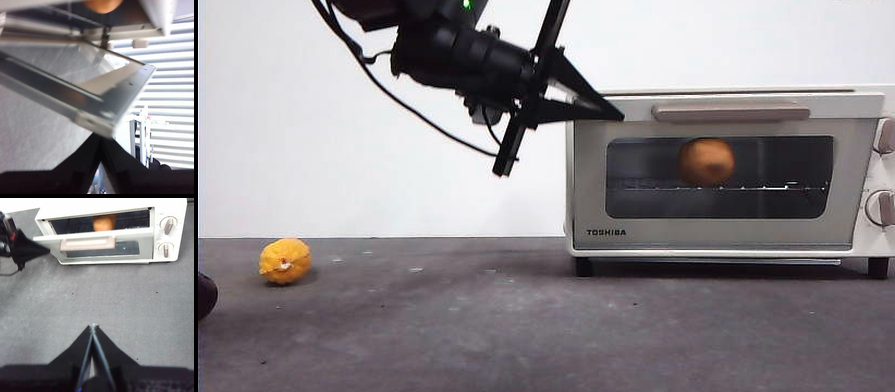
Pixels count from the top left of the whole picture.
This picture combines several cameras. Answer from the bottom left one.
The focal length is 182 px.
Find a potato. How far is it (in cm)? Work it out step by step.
Pixel: (104, 222)
Endpoints: (93, 224), (114, 221)
Span in the image = √((114 - 93)² + (224 - 221)²) = 21 px
Physical span ≈ 5.8 cm
Distance = focal length × physical span / span in the image = 182 × 5.8 / 21 = 50.3 cm
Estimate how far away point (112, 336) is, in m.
0.464
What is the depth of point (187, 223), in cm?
62.0
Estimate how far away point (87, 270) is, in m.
0.608
